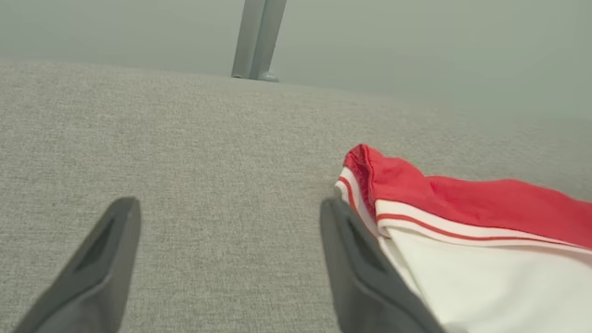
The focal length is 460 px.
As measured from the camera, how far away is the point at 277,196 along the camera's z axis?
0.282 m

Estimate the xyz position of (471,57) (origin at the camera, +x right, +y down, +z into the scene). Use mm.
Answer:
(314, -198, 897)

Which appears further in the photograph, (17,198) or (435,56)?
(435,56)

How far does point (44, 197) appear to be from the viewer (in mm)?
226

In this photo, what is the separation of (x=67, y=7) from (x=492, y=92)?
2.578 ft

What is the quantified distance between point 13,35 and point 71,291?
71.7cm

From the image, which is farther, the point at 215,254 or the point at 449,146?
the point at 449,146

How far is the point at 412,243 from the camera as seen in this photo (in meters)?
0.251

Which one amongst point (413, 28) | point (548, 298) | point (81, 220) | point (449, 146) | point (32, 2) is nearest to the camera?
point (81, 220)

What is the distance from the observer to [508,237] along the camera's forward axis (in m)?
0.275

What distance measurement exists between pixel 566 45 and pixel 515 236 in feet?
2.637

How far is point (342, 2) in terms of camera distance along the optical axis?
2.529ft

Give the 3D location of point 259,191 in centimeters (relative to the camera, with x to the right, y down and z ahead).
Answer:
(-2.3, 1.5, 28.0)

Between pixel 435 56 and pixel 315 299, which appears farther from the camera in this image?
pixel 435 56

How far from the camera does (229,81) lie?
1.415 ft

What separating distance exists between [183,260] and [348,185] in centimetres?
11.0

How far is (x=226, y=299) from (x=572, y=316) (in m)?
0.170

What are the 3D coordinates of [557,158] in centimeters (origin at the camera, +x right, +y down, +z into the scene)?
(23.4, -0.7, 45.4)

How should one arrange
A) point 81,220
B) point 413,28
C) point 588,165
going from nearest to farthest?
point 81,220 < point 588,165 < point 413,28

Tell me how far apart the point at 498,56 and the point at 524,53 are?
0.051 meters

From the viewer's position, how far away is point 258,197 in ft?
0.903

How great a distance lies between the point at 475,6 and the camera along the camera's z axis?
33.09 inches

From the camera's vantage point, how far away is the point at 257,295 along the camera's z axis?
21.5 cm
